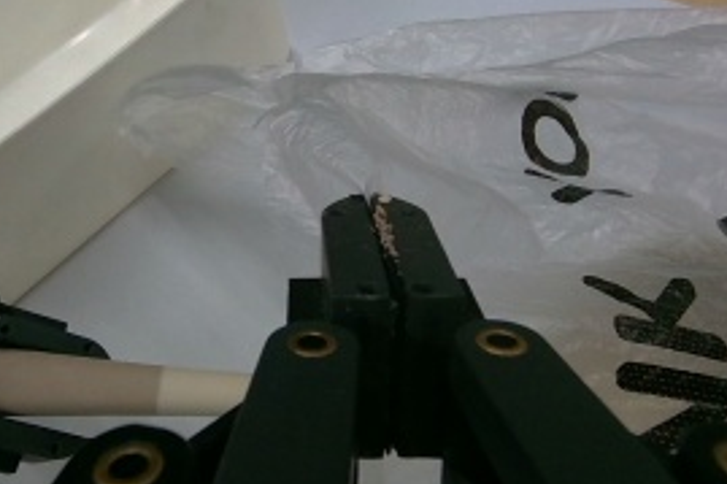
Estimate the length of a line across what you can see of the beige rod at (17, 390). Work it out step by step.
Physical size ~ 1.8 cm
Edge pixels: (17, 412), (19, 352)
Size in pixels = sqrt((19 - 17)**2 + (412 - 352)**2) = 60 px
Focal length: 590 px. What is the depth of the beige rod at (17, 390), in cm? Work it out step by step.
Distance from the camera = focal length * physical size / size in pixels = 590 * 1.8 / 60 = 17.7 cm
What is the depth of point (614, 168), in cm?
26.2
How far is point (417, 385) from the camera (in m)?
0.076
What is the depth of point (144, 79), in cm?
29.1
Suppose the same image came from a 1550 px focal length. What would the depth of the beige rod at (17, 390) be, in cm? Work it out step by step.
Distance from the camera = focal length * physical size / size in pixels = 1550 * 1.8 / 60 = 46.5 cm
